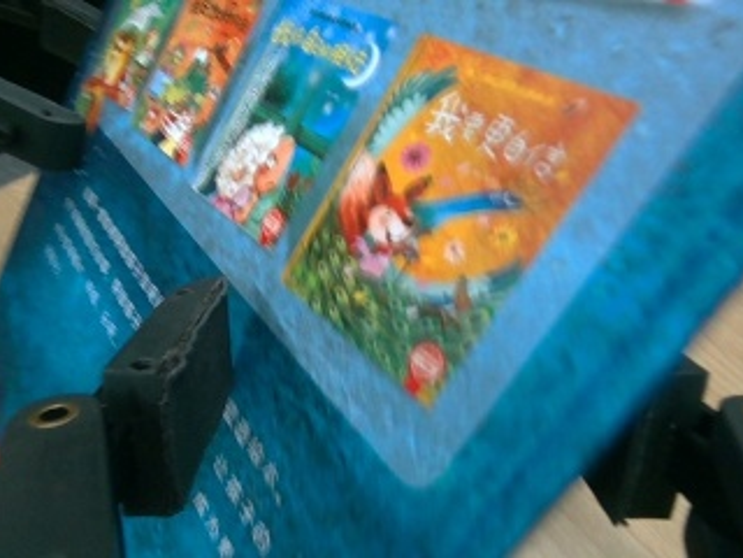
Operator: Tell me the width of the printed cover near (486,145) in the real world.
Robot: Approximately 5.9 centimeters.
